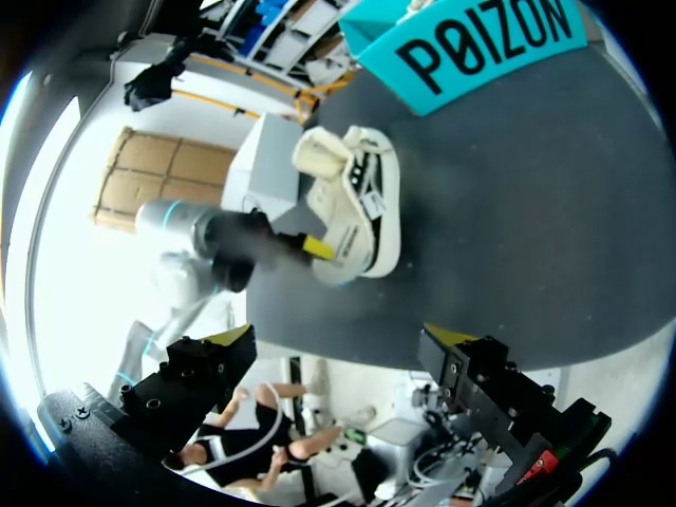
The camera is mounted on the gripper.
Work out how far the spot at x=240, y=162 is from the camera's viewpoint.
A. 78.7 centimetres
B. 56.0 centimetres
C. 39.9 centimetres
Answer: A
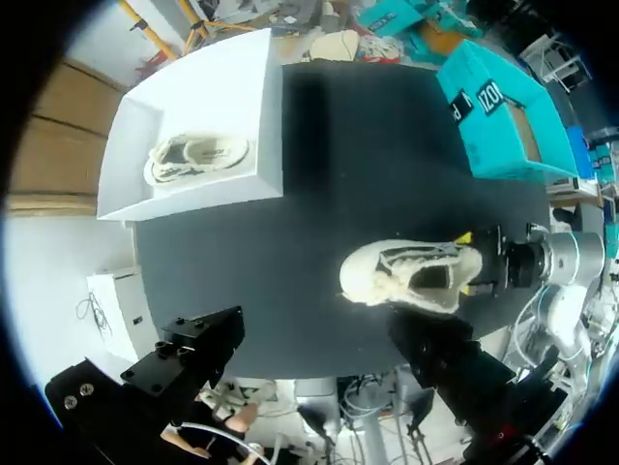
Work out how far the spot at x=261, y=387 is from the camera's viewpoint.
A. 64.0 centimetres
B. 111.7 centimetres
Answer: B
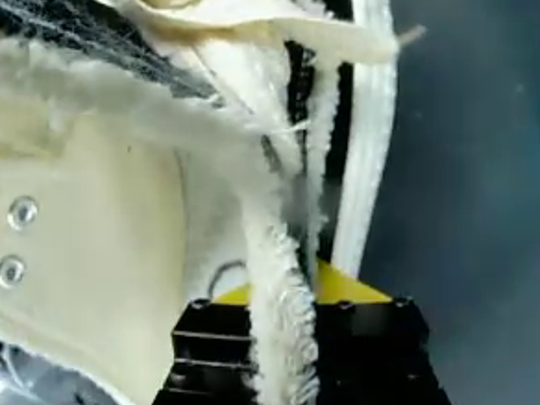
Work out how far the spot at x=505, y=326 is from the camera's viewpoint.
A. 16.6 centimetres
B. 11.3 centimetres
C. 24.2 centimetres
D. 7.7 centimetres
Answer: C
